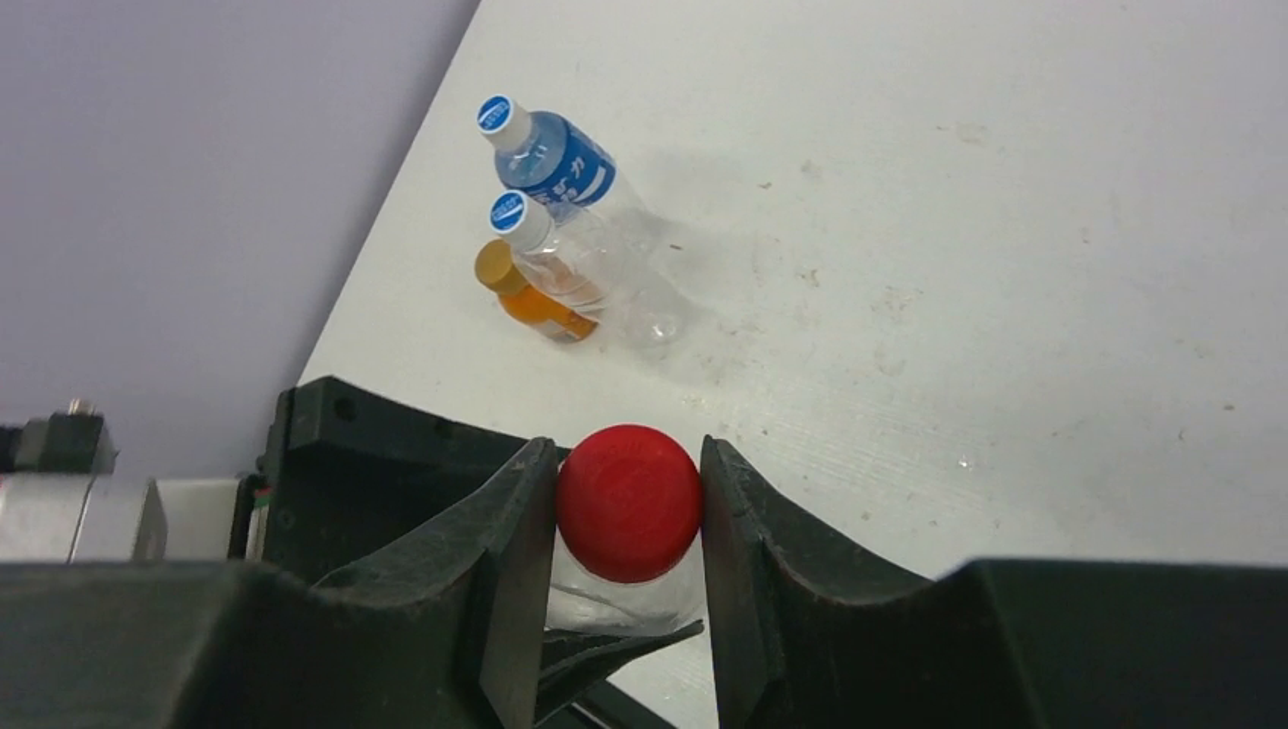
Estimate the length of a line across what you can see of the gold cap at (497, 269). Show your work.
Actual size ≈ 4.3 cm
Endpoints: (485, 246), (509, 293)
Apparent size = √((509 - 485)² + (293 - 246)²) = 53 px
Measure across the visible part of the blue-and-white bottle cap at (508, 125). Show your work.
Actual size ≈ 3.5 cm
Endpoints: (483, 103), (524, 140)
Apparent size = √((524 - 483)² + (140 - 103)²) = 55 px
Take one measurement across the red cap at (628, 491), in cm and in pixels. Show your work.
Actual size ≈ 3.1 cm
Endpoints: (628, 426), (628, 582)
Apparent size = 582 - 426 = 156 px
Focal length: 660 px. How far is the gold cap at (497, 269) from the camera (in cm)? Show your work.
Depth = focal length × actual size / apparent size = 660 × 4.3 / 53 = 53.5 cm
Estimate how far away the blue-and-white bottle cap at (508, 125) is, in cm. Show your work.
Depth = focal length × actual size / apparent size = 660 × 3.5 / 55 = 42.0 cm
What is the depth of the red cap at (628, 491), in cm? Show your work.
Depth = focal length × actual size / apparent size = 660 × 3.1 / 156 = 13.1 cm
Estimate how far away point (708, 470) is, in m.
0.123
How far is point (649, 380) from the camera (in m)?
0.560
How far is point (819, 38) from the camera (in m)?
0.579
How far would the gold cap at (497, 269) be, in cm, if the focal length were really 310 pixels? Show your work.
Depth = focal length × actual size / apparent size = 310 × 4.3 / 53 = 25.2 cm
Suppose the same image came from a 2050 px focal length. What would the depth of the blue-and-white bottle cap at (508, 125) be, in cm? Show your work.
Depth = focal length × actual size / apparent size = 2050 × 3.5 / 55 = 130.5 cm
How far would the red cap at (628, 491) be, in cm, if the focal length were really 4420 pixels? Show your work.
Depth = focal length × actual size / apparent size = 4420 × 3.1 / 156 = 87.8 cm
